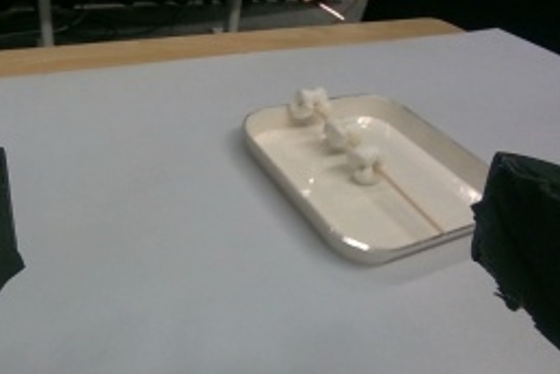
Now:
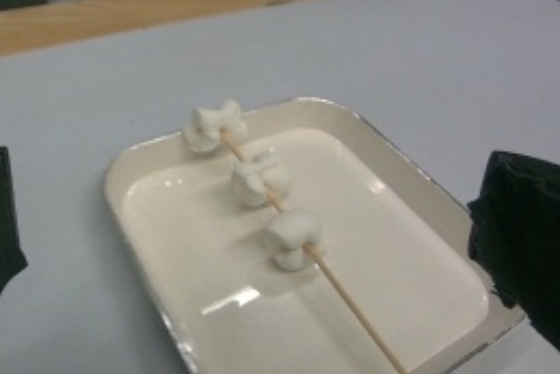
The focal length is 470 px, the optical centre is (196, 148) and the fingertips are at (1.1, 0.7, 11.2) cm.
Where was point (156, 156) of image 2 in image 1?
[271, 119]
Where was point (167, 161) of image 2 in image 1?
[276, 124]
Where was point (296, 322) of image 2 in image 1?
[370, 209]
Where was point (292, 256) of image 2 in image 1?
[365, 172]
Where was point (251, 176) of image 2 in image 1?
[339, 126]
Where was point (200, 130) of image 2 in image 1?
[300, 104]
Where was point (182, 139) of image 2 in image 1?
[288, 110]
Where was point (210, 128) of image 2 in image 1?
[308, 101]
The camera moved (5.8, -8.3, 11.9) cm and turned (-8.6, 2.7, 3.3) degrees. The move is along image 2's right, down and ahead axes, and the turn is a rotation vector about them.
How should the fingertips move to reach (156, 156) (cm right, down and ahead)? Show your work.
Same point in image 1: (271, 119)
Lens distortion: small
With the camera's turn undone = (271, 119) rotated by (8.6, -2.7, -3.3) degrees = (246, 44)
Shift in y = 44 - 156 = -112 px
Pixels from centre = 44 - 148 = -104 px
Depth = (focal length × move down - pixels from centre × move ahead) / shift = (470 × (-8.3) - (-104) × 11.9) / (-112) = (-3901 - (-1237.6)) / (-112) = -2663.4 / (-112) = 23.8 cm
Right of the camera = (x - centre x) × depth / focal length = (156 - 196) × 23.8 / 470 = -2.0 cm
Down from the camera = (y - centre y) × depth / focal length = (156 - 148) × 23.8 / 470 = 0.4 cm
Offset = (right, down, depth) - fingertips = (-2.0, 0.4, 23.8) - (1.1, 0.7, 11.2) = (-3.1, -0.3, 12.6) cm
Would the fingertips close on that exact spot? no
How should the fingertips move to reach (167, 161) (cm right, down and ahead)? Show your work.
Same point in image 1: (276, 124)
Lens distortion: small
With the camera's turn undone = (276, 124) rotated by (8.6, -2.7, -3.3) degrees = (251, 49)
Shift in y = 49 - 161 = -112 px
Pixels from centre = 49 - 148 = -99 px
Depth = (focal length × move down - pixels from centre × move ahead) / shift = (470 × (-8.3) - (-99) × 11.9) / (-112) = (-3901 - (-1178.1)) / (-112) = -2722.9 / (-112) = 24.3 cm
Right of the camera = (x - centre x) × depth / focal length = (167 - 196) × 24.3 / 470 = -1.5 cm
Down from the camera = (y - centre y) × depth / focal length = (161 - 148) × 24.3 / 470 = 0.7 cm
Offset = (right, down, depth) - fingertips = (-1.5, 0.7, 24.3) - (1.1, 0.7, 11.2) = (-2.6, 0.0, 13.1) cm
Would the fingertips close on that exact spot? no
